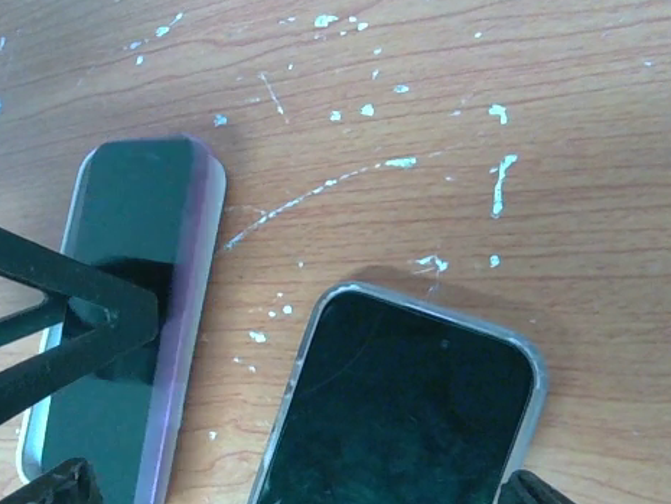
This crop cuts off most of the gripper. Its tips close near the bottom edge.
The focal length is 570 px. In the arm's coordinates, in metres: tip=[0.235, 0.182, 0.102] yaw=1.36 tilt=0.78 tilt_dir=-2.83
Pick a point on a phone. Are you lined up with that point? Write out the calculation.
Phone: pixel (413, 399)
Going straight down, the gripper lands at: (425, 447)
Offset right in the image ≈ -0.003 m
Offset up in the image ≈ 0.014 m
Image right, in the arm's axes = (cos(yaw), sin(yaw)) = (cos(1.36), sin(1.36)) = (0.209, 0.978)
Image up, in the arm's axes = (-sin(yaw), cos(yaw)) = (-0.978, 0.209)
Move = offset right × image right + offset up × image up = -0.003 × (0.209, 0.978) + 0.014 × (-0.978, 0.209) = (-0.014, 0.000) m
Target = tip + move = (0.235, 0.182) + (-0.014, 0.000) = (0.221, 0.182) m
Length of the move = √((-0.014)² + 0.000²) = 0.014 m
Lined up (within 0.02 m)? 0.014 < 0.02, so yes
